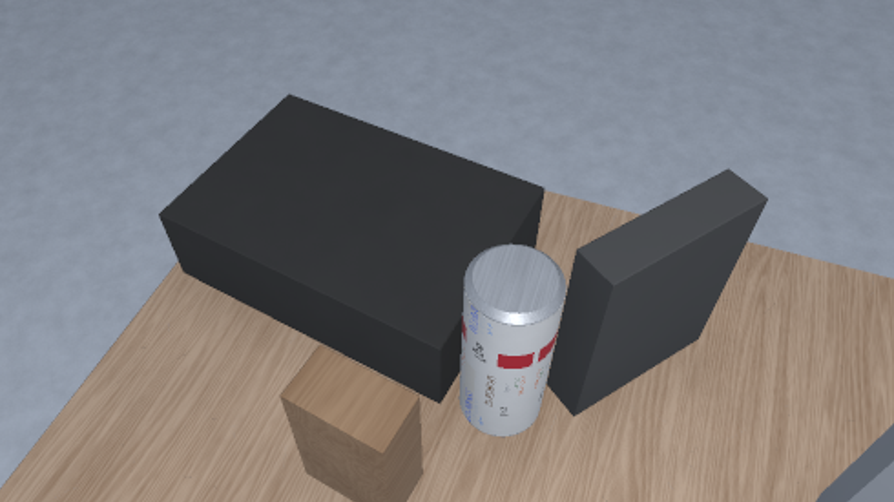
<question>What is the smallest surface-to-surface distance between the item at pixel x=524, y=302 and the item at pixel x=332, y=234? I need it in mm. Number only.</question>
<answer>6</answer>
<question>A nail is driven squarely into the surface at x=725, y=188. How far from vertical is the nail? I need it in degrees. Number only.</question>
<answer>0</answer>
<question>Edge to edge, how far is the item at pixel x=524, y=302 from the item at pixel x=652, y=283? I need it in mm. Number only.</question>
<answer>8</answer>
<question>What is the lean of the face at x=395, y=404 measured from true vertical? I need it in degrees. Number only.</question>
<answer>90</answer>
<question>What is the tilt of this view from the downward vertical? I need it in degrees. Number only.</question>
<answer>40</answer>
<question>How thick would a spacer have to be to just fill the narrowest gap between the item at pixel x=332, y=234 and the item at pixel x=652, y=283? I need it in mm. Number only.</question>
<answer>54</answer>
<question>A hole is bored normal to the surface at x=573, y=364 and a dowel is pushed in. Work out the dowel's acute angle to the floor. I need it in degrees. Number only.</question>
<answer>0</answer>
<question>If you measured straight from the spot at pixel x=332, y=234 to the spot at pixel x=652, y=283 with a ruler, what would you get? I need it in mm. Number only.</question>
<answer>209</answer>
